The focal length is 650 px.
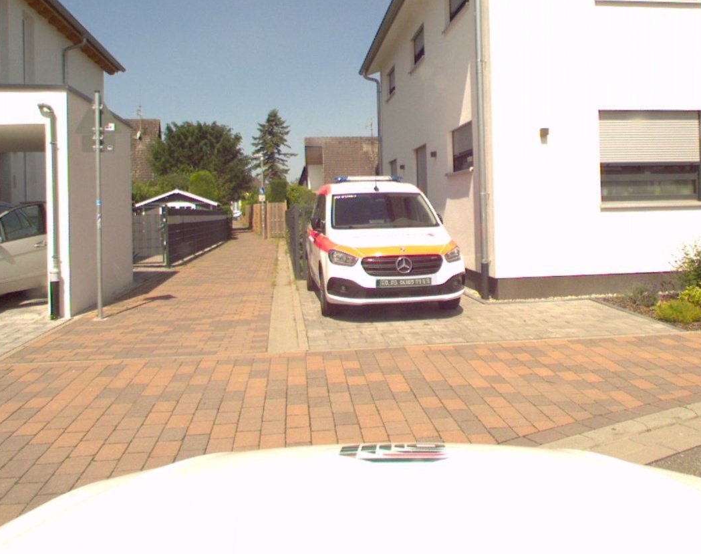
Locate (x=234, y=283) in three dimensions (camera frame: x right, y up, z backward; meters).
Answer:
(-2.23, -0.07, -12.95)

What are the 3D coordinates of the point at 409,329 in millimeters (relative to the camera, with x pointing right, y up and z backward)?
(694, -566, -7463)

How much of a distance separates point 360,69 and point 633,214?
12.7 meters

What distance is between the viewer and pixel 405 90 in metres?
15.9

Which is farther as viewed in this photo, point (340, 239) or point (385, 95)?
point (385, 95)

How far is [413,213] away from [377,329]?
3.11 metres

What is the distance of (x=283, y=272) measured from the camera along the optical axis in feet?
50.4

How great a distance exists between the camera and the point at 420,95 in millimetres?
14031

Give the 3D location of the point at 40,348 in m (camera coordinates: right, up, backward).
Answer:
(-3.09, -0.67, -6.81)

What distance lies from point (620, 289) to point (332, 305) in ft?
12.7

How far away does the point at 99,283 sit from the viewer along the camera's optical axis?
1041 centimetres

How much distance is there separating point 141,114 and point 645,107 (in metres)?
52.8

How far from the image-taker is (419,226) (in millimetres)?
8328

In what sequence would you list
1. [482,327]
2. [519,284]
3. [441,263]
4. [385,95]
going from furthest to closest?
[385,95], [519,284], [441,263], [482,327]

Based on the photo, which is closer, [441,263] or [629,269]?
[441,263]

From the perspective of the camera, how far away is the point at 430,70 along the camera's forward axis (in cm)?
1293

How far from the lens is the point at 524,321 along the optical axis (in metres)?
7.52

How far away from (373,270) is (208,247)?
17.7m

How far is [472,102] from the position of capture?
9.92 meters

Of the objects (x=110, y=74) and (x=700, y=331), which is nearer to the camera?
(x=700, y=331)

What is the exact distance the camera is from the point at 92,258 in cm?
996

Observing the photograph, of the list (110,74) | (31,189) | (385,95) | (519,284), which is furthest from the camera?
(110,74)

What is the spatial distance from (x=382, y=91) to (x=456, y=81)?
369 inches
